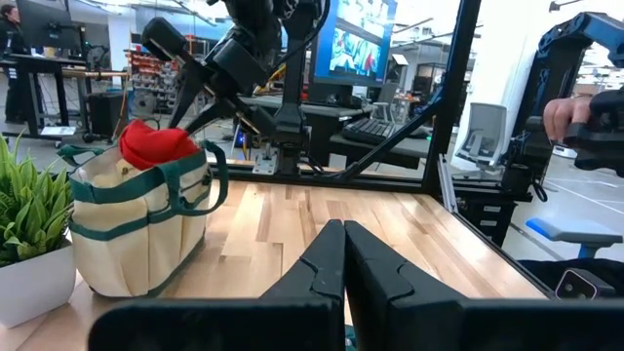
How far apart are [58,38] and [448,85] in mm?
4080

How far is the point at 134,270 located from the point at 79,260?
0.160 feet

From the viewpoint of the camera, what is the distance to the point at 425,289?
0.06 metres

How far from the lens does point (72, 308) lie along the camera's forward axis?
0.31 metres

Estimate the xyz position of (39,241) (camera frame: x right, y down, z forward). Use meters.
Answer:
(-0.250, 0.057, 0.284)

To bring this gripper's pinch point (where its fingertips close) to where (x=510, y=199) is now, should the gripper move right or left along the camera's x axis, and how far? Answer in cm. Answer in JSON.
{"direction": "right", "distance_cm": 51.3}

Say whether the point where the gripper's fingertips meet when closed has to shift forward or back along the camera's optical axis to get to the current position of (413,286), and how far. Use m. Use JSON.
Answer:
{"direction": "back", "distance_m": 0.047}

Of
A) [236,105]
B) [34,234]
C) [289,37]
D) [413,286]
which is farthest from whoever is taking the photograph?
[289,37]

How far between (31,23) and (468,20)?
159.39 inches

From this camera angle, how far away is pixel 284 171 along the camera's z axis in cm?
74.2

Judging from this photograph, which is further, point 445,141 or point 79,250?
point 445,141

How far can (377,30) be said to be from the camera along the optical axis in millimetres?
1261

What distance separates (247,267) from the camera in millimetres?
419

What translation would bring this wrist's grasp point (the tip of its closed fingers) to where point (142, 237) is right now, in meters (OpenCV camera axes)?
(-0.179, 0.039, 0.199)

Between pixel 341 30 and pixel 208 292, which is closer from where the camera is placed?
pixel 208 292

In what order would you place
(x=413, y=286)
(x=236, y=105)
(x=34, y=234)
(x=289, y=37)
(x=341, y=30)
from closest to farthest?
1. (x=413, y=286)
2. (x=34, y=234)
3. (x=236, y=105)
4. (x=289, y=37)
5. (x=341, y=30)

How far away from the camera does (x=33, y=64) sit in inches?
122.58

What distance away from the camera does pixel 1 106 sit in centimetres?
314.1

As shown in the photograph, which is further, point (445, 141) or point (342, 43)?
point (342, 43)

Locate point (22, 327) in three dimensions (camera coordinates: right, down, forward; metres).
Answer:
(-0.267, 0.136, 0.286)

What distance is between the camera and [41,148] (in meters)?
2.51

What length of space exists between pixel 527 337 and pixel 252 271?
0.40 m

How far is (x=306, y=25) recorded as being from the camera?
2.129 ft

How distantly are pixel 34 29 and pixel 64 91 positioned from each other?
1.959 ft

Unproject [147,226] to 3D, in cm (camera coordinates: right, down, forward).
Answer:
(-16.4, 4.8, 30.8)

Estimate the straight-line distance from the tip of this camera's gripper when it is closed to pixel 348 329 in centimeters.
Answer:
20.7

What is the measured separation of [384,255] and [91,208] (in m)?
0.29
